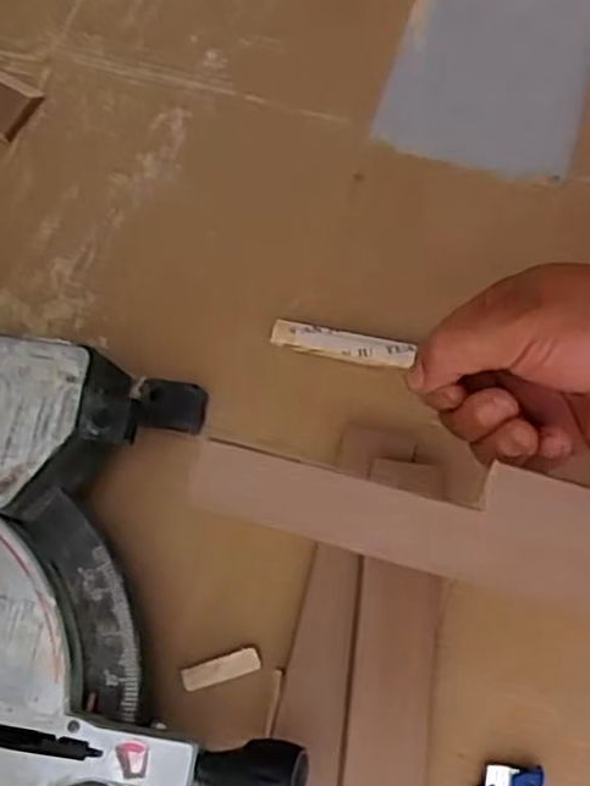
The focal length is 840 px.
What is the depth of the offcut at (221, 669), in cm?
52.0
